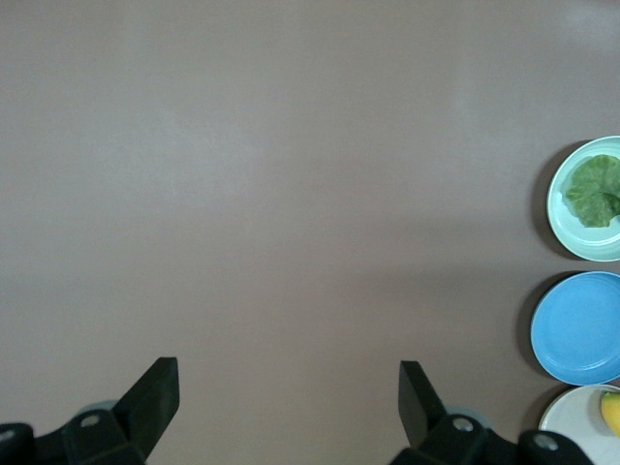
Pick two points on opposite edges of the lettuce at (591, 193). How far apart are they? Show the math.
Real size ≈ 11.2 cm
Opposite edges: (591, 157), (591, 227)
Size in the image = 227 - 157 = 70 px
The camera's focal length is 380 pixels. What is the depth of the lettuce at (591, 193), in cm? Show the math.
Distance from the camera = focal length * real size / size in the image = 380 * 11.2 / 70 = 60.8 cm
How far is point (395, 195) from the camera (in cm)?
60.5
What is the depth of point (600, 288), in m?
0.615
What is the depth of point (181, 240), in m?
0.610
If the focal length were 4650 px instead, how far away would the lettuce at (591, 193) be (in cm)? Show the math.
Distance from the camera = focal length * real size / size in the image = 4650 * 11.2 / 70 = 744.0 cm
